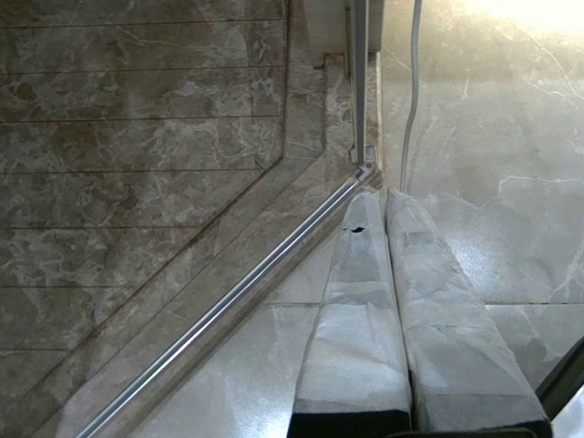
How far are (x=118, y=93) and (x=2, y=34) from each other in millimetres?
219

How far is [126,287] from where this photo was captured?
63.5cm

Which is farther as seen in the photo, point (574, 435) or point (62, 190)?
point (62, 190)

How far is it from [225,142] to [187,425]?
1.214ft

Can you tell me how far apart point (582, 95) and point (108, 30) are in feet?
2.291

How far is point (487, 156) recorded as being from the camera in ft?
2.091

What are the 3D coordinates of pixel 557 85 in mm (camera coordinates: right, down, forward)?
(378, -190, 650)

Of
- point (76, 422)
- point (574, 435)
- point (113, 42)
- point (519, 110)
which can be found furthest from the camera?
point (113, 42)

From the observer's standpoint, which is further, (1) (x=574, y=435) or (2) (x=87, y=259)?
(2) (x=87, y=259)

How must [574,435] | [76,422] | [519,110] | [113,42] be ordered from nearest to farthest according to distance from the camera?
[574,435] → [76,422] → [519,110] → [113,42]

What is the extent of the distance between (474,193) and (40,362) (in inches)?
23.55

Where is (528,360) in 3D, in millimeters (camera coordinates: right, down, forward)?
(291, 175, 561)

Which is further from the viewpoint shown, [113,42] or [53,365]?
[113,42]

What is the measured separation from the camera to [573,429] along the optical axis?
335 millimetres

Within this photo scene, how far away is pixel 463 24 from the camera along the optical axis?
27.32 inches

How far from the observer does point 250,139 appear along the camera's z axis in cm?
67.3

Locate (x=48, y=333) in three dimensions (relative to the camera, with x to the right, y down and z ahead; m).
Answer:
(-0.305, 0.145, 0.634)

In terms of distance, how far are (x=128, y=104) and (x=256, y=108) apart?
0.184m

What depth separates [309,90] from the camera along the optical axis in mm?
684

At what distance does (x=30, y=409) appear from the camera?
618 millimetres

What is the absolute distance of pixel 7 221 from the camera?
2.235ft

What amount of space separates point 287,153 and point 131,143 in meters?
0.218

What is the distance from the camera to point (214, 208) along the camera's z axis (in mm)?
651
